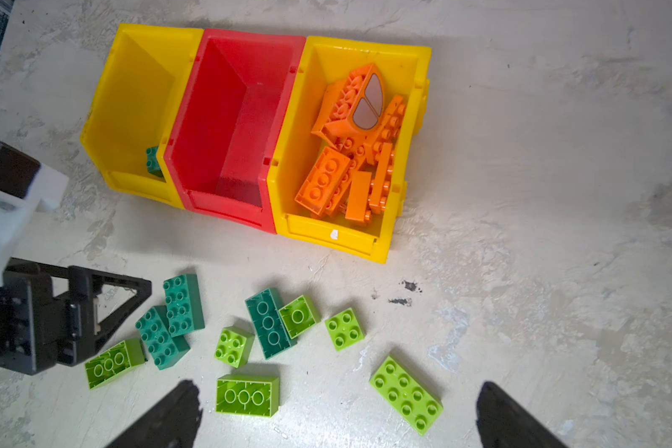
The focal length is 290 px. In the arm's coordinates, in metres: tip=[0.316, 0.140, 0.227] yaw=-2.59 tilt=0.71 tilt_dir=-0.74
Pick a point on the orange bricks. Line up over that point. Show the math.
Orange bricks: at (354, 161)
Going straight down, the gripper lands at: (381, 338)
Gap right in the image ≈ -0.020 m
Gap up in the image ≈ 0.173 m
Image right, in the arm's axes = (cos(yaw), sin(yaw)) = (cos(-2.59), sin(-2.59)) = (-0.852, -0.524)
Image up, in the arm's axes = (-sin(yaw), cos(yaw)) = (0.524, -0.852)
Move = gap right * image right + gap up * image up = -0.020 * (-0.852, -0.524) + 0.173 * (0.524, -0.852) = (0.108, -0.137) m
New position = tip + move = (0.316, 0.140) + (0.108, -0.137) = (0.424, 0.003) m
Distance to move = sqrt(0.108^2 + (-0.137)^2) = 0.174 m
Lined up before the move (within 0.02 m)? 0.174 >= 0.02, so no
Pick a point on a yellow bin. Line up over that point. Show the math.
Yellow bin: at (318, 230)
Going straight down, the gripper lands at: (381, 338)
Gap right in the image ≈ -0.055 m
Gap up in the image ≈ 0.101 m
Image right, in the arm's axes = (cos(yaw), sin(yaw)) = (cos(-2.59), sin(-2.59)) = (-0.852, -0.524)
Image up, in the arm's axes = (-sin(yaw), cos(yaw)) = (0.524, -0.852)
Move = gap right * image right + gap up * image up = -0.055 * (-0.852, -0.524) + 0.101 * (0.524, -0.852) = (0.100, -0.057) m
New position = tip + move = (0.316, 0.140) + (0.100, -0.057) = (0.416, 0.083) m
Distance to move = sqrt(0.100^2 + (-0.057)^2) = 0.115 m
Lined up before the move (within 0.02 m)? 0.115 >= 0.02, so no
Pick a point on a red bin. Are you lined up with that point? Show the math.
Red bin: at (218, 104)
Going straight down, the gripper lands at: (381, 338)
Gap right in the image ≈ -0.176 m
Gap up in the image ≈ 0.249 m
Image right, in the arm's axes = (cos(yaw), sin(yaw)) = (cos(-2.59), sin(-2.59)) = (-0.852, -0.524)
Image up, in the arm's axes = (-sin(yaw), cos(yaw)) = (0.524, -0.852)
Move = gap right * image right + gap up * image up = -0.176 * (-0.852, -0.524) + 0.249 * (0.524, -0.852) = (0.280, -0.120) m
New position = tip + move = (0.316, 0.140) + (0.280, -0.120) = (0.596, 0.020) m
Distance to move = sqrt(0.280^2 + (-0.120)^2) = 0.305 m
Lined up (within 0.02 m)? 0.305 >= 0.02, so no
